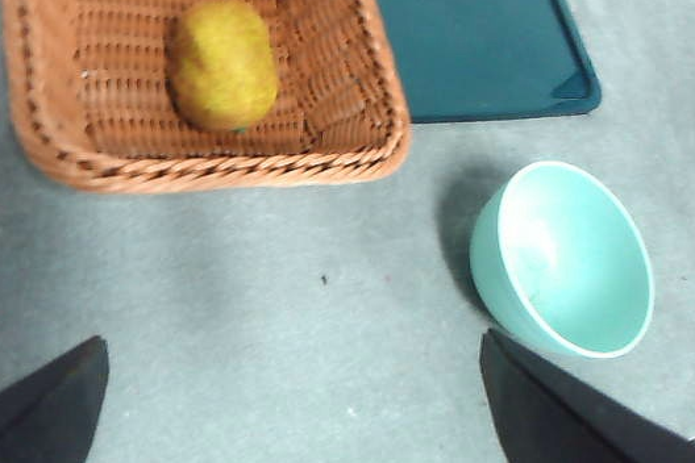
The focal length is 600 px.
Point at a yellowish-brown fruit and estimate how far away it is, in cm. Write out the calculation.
Position in the image: (224, 76)
Edges: (223, 0), (223, 129)
Size in pixels = 129 - 0 = 129 px
Physical size ≈ 6.7 cm
Depth = focal length × physical size / size in pixels = 600 × 6.7 / 129 = 31.2 cm
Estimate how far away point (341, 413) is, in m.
0.320
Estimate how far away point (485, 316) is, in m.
0.385
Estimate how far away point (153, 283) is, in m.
0.303
